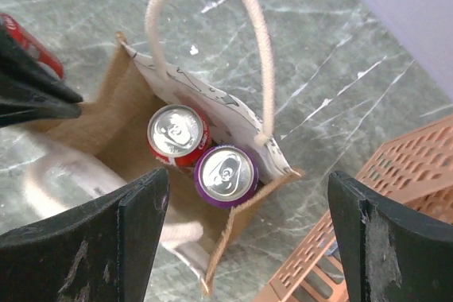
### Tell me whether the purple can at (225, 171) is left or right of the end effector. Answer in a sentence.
To bring the tool in line with the purple can at (225, 171), nudge it left.

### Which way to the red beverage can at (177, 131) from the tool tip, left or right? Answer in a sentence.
The red beverage can at (177, 131) is positioned to the gripper's left.

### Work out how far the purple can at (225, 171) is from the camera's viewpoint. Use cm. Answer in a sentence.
The distance between the lens and the purple can at (225, 171) is 30.7 cm.

